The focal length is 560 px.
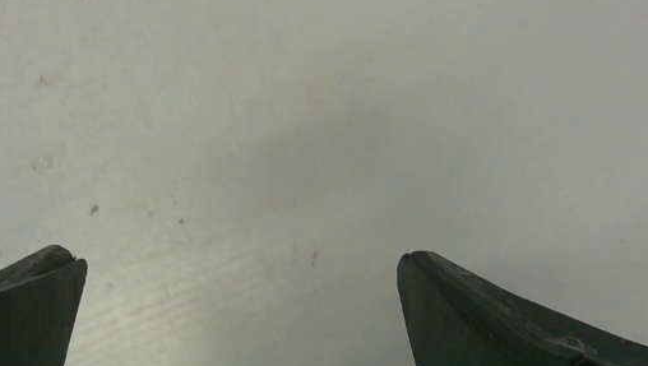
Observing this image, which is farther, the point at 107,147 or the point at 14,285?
the point at 107,147

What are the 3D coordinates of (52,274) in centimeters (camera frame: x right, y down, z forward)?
(-6.4, 2.2, 12.3)

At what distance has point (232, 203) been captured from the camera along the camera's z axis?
252 mm

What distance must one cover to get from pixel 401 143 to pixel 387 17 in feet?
0.214

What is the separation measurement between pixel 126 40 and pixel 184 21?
1.21 inches

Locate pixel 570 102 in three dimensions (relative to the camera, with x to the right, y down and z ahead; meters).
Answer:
(0.111, -0.037, 0.271)

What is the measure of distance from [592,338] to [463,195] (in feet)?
0.551

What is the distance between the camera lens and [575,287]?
249 mm

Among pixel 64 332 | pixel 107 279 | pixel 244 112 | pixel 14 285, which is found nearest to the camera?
pixel 14 285

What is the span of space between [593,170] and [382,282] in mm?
107

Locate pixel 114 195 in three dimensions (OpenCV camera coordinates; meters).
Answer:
(-0.099, 0.006, 0.251)

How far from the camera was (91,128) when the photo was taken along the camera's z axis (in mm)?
259

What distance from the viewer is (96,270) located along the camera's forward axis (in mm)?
242

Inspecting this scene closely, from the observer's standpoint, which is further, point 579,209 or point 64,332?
point 579,209

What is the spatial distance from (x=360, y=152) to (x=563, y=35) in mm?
112

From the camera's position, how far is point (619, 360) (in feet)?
0.264

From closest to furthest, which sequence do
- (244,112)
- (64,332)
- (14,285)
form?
(14,285) < (64,332) < (244,112)

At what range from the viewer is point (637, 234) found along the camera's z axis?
256 mm

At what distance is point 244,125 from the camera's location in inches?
10.33

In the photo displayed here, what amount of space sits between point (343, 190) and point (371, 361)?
7.5cm

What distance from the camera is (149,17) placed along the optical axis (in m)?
0.275

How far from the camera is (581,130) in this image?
0.267 metres

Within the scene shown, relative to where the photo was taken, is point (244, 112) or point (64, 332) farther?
point (244, 112)
